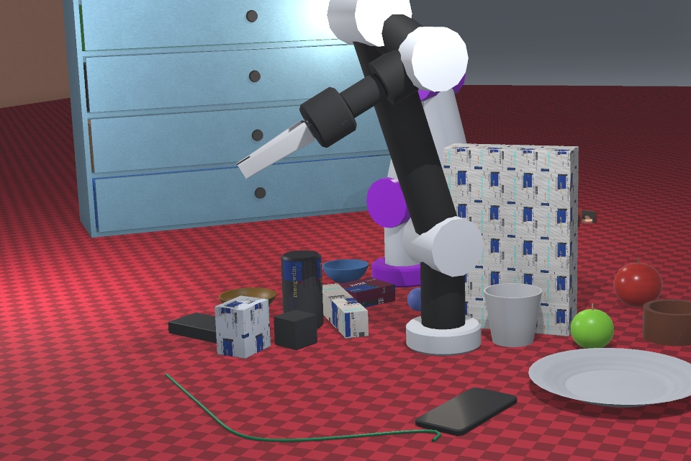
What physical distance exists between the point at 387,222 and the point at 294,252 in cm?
28.4

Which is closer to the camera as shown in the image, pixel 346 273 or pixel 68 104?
pixel 346 273

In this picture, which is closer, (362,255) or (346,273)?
(346,273)

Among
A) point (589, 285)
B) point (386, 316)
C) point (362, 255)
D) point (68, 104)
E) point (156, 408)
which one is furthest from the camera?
point (68, 104)

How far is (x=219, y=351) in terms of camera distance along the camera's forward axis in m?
1.760

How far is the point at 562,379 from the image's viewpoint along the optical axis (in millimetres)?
1585

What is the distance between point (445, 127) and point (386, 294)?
31.4cm

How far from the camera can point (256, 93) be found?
271.1 cm

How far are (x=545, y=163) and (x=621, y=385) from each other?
0.376 meters

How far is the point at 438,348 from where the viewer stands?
1.716m

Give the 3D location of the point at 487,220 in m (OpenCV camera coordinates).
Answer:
(0.224, -0.015, 1.810)

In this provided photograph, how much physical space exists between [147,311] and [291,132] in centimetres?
60.0

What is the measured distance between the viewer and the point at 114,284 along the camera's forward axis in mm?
2217

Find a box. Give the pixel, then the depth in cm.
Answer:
(345, 312), 181.5 cm

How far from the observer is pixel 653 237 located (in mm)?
2472

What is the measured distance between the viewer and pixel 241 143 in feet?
8.928

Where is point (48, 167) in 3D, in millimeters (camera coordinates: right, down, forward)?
(-982, -208, 3793)

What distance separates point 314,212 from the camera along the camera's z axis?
282.7cm
